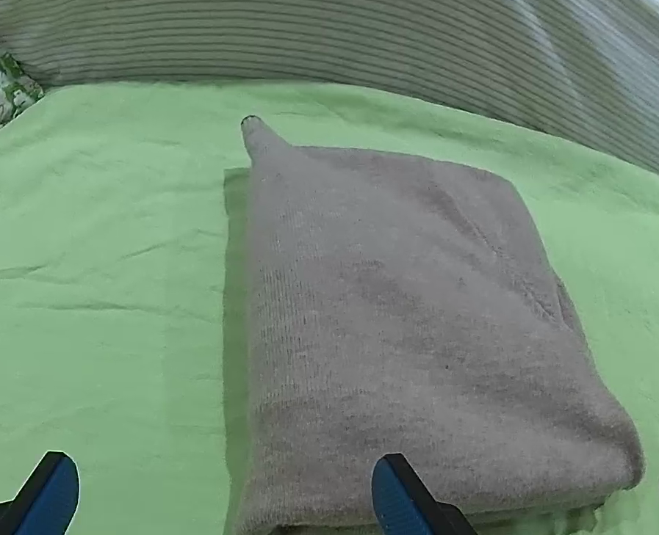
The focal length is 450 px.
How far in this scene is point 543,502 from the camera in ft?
0.614

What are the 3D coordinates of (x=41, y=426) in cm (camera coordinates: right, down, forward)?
(-15.7, 8.6, 20.2)

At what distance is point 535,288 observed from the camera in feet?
0.889

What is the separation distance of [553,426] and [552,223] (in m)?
0.241

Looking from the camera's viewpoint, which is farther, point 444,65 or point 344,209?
point 444,65

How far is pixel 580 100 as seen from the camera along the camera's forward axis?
468mm

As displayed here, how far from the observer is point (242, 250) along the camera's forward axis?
1.070 ft

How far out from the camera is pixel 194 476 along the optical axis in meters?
0.200

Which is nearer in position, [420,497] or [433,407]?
[420,497]

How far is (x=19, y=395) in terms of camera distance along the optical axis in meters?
0.212

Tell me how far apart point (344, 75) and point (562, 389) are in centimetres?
36.6

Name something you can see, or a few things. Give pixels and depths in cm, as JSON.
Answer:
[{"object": "grey knit garment", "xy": [411, 321], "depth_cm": 22.6}]

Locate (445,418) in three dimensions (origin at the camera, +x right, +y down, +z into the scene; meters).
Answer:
(0.056, 0.066, 0.196)

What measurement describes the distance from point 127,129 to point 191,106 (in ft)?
0.229

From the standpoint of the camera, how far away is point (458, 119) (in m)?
0.468

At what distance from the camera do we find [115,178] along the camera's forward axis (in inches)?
14.14

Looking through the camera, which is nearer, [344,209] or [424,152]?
[344,209]

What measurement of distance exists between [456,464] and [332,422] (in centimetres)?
6.1
